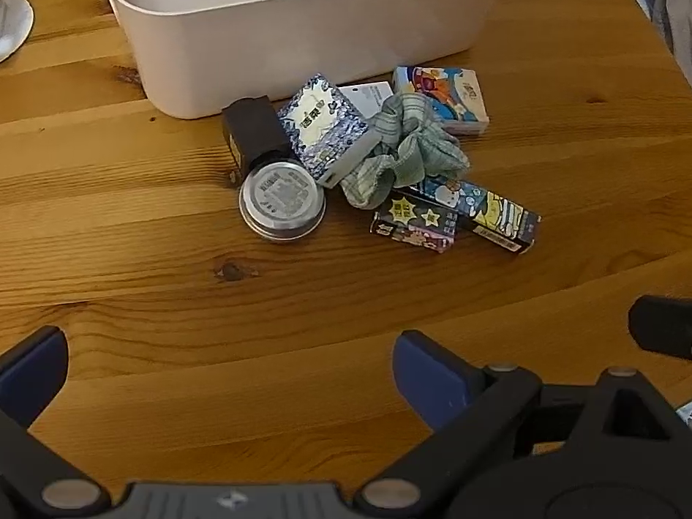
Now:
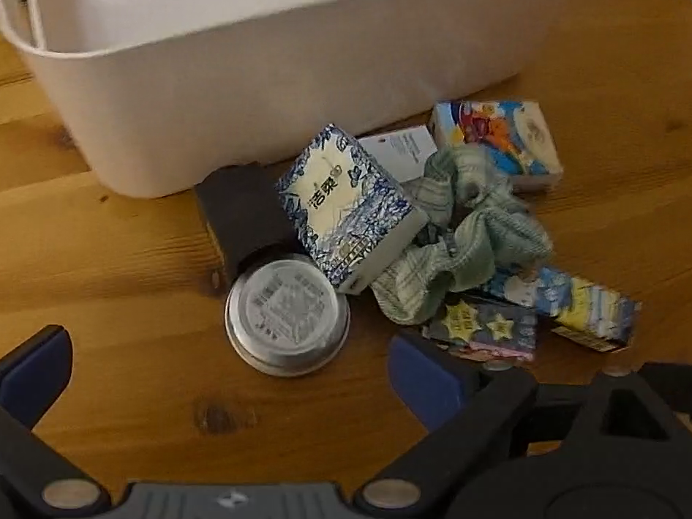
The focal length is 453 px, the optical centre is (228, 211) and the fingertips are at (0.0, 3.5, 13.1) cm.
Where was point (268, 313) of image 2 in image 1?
[269, 195]
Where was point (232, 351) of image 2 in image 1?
[243, 222]
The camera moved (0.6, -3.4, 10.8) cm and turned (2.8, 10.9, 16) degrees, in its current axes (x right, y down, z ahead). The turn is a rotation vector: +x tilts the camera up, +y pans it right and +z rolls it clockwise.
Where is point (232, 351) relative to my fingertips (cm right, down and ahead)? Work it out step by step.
Same point in image 1: (243, 222)
Lens distortion: small
Corrected for the turn = (243, 222) rotated by (-2.8, -10.9, -16) degrees = (163, 252)
Disparity in y = 252 − 351 = -99 px
Pixels from centre = 252 − 211 = 41 px
Depth = (focal length × move down − pixels from centre × move ahead) ÷ disparity = (453 × (-3.4) − 41 × 10.8) ÷ (-99) = (-1540.2 − 442.8) ÷ (-99) = -1983 ÷ (-99) = 20.0 cm
Right of the camera ≈ 0.2 cm
Down from the camera ≈ 6.4 cm
Offset = (right, down, depth) − fingertips = (0.2, 6.4, 20.0) − (0.0, 3.5, 13.1) = (0.2, 2.9, 6.9) cm
Is that point where the fingertips would close? no
